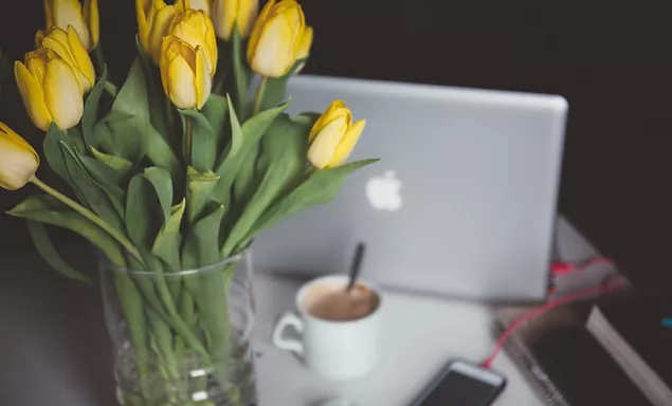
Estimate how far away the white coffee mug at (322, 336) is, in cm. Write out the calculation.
Edges: (272, 331), (380, 331)
Actual size across the line of sight ~ 12.7 cm
Size in the image = 380 - 272 = 108 px
Focal length ~ 720 px
Depth = focal length * actual size / size in the image = 720 * 12.7 / 108 = 84.7 cm
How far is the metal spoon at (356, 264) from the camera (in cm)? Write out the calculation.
Edges: (361, 242), (348, 292)
Actual size across the line of sight ~ 6.8 cm
Size in the image = sqrt((361 - 348)**2 + (292 - 242)**2) = 52 px
Depth = focal length * actual size / size in the image = 720 * 6.8 / 52 = 94.2 cm
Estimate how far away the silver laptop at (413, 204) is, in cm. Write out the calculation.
Edges: (253, 243), (549, 279)
Actual size across the line of sight ~ 36.9 cm
Size in the image = sqrt((549 - 253)**2 + (279 - 243)**2) = 298 px
Depth = focal length * actual size / size in the image = 720 * 36.9 / 298 = 89.2 cm
